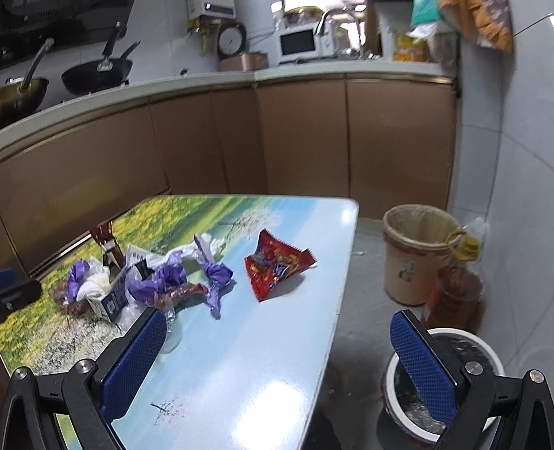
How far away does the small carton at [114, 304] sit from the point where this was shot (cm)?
Approx. 29.9 centimeters
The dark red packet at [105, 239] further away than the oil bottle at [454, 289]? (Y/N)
N
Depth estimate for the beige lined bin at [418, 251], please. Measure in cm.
Approx. 68.5 centimeters
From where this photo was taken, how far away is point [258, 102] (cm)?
Approx. 121.8 centimeters
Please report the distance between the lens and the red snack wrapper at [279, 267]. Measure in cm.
Approx. 32.3 centimeters
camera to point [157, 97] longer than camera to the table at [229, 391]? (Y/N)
Y
